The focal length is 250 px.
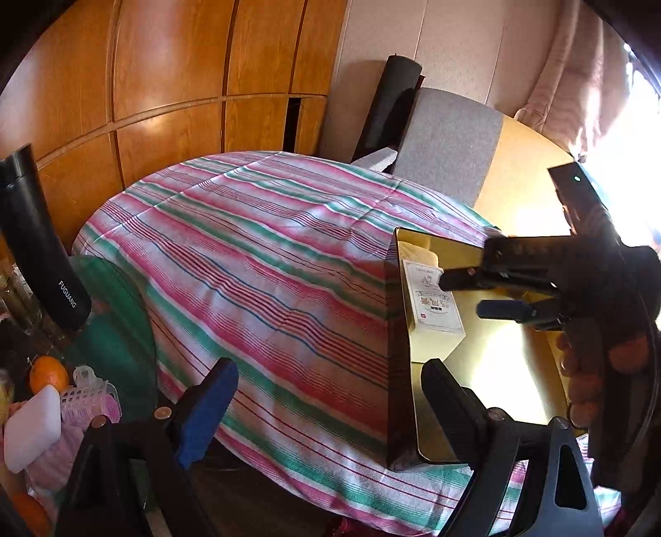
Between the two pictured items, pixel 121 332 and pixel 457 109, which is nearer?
pixel 121 332

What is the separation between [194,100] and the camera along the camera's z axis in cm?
50.6

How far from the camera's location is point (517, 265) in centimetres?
11.5

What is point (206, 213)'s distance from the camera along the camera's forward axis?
14.52 inches

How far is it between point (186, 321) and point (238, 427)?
11.6cm

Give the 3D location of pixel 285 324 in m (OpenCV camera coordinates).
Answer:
(-0.043, 0.034, 0.245)

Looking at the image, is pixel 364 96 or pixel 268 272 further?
pixel 364 96

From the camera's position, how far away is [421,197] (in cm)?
51.0

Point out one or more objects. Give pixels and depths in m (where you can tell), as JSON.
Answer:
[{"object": "yellow sponge", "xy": [417, 252], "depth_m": 0.311}, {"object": "wooden cabinet", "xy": [165, 82]}, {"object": "green lid", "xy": [115, 330], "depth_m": 0.207}, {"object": "gold open box", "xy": [508, 371], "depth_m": 0.237}, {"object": "white block", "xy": [33, 427]}, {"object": "black FUGUANG flask", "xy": [41, 248]}]

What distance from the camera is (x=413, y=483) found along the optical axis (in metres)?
0.150

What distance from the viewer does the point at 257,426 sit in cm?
17.3

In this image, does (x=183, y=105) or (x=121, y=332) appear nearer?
(x=121, y=332)

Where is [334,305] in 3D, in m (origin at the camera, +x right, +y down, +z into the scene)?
(0.005, 0.017, 0.274)

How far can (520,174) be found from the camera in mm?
731

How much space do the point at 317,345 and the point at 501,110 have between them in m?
1.364

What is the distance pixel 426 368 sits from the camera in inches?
4.15

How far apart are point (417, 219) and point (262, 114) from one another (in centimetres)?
77.1

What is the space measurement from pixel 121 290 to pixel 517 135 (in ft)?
4.198
